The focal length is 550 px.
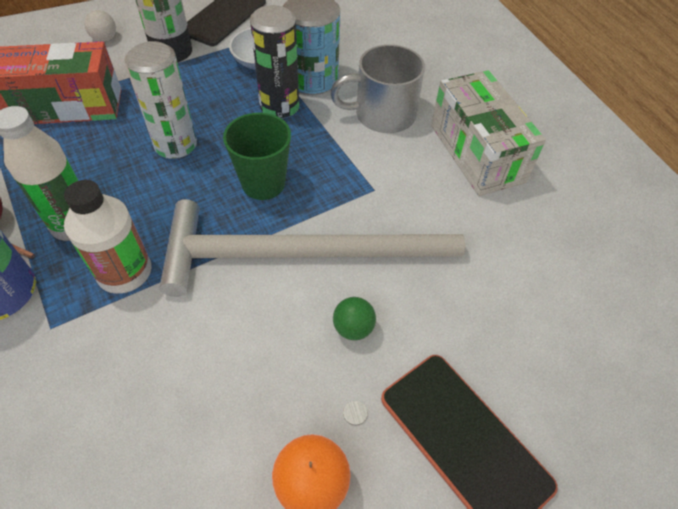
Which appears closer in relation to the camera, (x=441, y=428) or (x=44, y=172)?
(x=441, y=428)

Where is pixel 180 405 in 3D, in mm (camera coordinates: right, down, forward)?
(-147, 139, 504)

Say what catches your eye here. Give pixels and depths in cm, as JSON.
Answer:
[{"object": "can", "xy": [316, 43], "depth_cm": 69.1}, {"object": "bottle", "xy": [105, 237], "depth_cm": 50.1}, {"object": "box", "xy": [59, 81], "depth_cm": 66.5}, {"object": "hammer", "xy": [286, 247], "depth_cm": 58.2}]

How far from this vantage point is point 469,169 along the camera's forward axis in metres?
0.660

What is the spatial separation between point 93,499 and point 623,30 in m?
2.178

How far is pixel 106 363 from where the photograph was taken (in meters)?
0.526

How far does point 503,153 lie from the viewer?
60.8cm

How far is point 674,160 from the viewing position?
1.581 metres

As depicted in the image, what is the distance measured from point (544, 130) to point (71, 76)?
1.982ft

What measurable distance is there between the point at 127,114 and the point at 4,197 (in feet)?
0.602

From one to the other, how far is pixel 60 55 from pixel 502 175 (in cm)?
55.8

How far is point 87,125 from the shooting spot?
0.713 m

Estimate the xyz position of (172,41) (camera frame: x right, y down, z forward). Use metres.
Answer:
(-0.233, -0.298, 0.765)

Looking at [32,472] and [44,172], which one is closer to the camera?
[32,472]

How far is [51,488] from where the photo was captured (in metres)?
0.461

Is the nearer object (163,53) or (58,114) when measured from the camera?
(163,53)

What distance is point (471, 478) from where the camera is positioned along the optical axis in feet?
1.529

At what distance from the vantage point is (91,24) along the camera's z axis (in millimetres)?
784
